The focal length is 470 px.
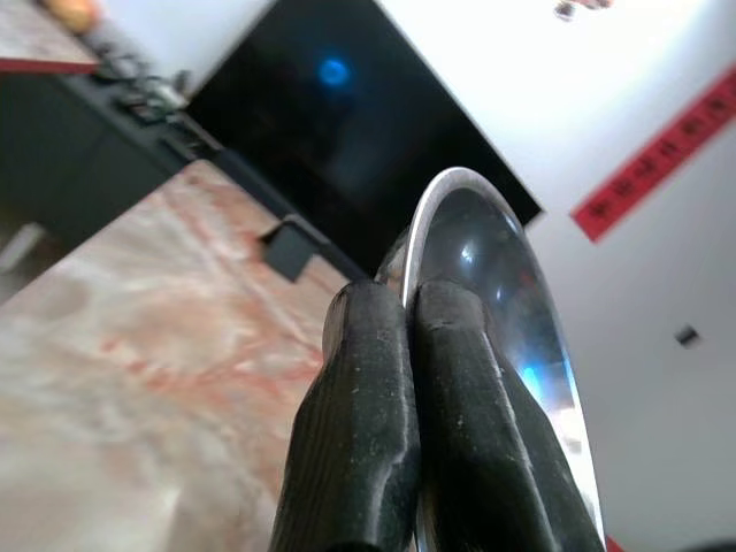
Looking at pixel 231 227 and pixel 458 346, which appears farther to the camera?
pixel 231 227

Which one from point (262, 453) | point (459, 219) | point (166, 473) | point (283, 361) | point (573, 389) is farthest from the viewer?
point (283, 361)

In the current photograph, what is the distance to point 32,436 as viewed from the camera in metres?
0.23

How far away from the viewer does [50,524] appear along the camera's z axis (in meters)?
0.21

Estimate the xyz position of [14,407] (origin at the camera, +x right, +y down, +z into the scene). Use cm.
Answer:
(-18.2, 6.7, 23.5)

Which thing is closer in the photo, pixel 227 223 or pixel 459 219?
pixel 459 219

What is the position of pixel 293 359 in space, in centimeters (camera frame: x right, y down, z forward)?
(-8.4, 9.0, 49.9)

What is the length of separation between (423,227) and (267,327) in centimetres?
42.0

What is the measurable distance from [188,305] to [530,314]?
313 millimetres

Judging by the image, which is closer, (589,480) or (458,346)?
(458,346)

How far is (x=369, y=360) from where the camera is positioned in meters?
0.07

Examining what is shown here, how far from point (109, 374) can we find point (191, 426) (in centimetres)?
6.3

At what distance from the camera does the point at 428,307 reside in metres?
0.09

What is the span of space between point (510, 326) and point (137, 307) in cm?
28.9

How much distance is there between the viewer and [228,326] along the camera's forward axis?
452mm

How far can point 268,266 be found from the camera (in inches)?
25.32

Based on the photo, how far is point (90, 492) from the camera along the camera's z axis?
0.23 metres

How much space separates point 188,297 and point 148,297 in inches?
1.89

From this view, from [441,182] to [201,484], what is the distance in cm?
24.9

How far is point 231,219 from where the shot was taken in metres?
0.67

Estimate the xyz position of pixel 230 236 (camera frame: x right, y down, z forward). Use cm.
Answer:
(-18.9, -5.3, 61.9)

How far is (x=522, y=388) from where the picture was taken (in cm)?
6.8

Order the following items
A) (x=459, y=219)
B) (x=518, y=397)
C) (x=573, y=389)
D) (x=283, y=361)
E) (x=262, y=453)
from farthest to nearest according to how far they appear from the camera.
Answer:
1. (x=283, y=361)
2. (x=262, y=453)
3. (x=573, y=389)
4. (x=459, y=219)
5. (x=518, y=397)
